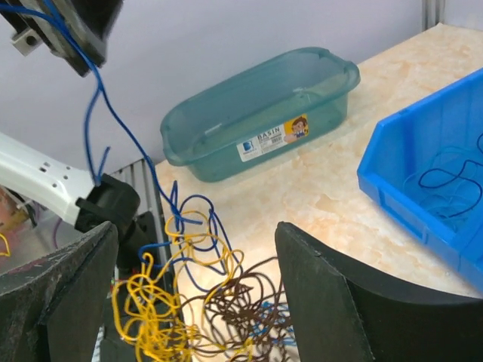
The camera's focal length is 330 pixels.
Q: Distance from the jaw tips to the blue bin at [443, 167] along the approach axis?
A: 21 cm
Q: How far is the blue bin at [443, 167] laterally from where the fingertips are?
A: 31 cm to the right
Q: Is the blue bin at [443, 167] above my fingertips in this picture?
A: yes
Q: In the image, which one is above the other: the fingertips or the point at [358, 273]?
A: the fingertips
